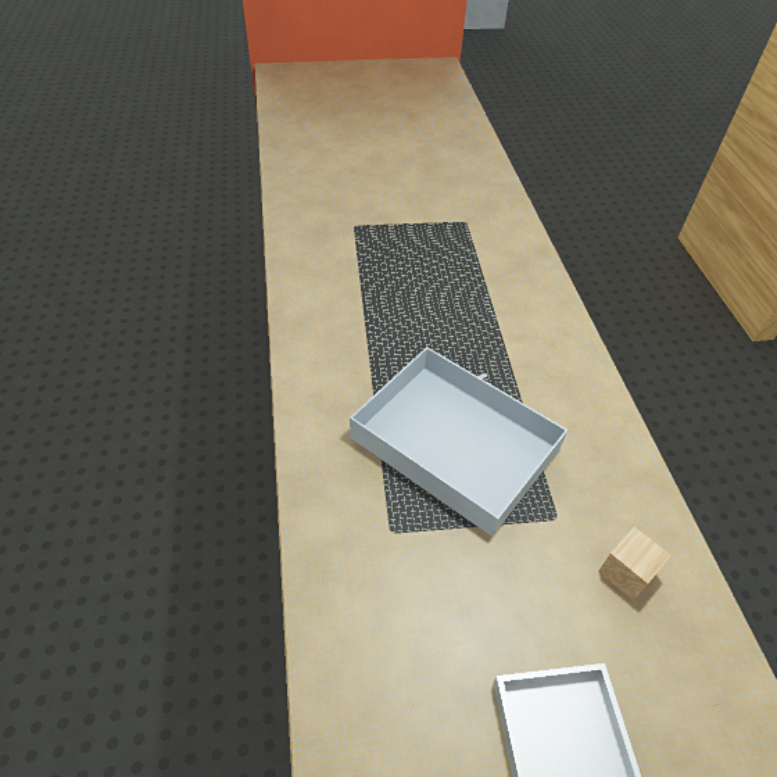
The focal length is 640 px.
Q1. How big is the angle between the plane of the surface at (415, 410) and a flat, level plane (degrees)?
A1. 0°.

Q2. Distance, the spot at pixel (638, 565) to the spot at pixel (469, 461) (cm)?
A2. 24.2 cm.

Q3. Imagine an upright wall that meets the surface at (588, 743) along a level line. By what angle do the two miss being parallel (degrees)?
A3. 90°.

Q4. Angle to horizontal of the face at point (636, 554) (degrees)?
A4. 0°.

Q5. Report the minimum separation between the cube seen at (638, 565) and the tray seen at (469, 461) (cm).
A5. 12.2 cm.

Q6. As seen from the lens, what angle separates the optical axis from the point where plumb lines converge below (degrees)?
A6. 40°.

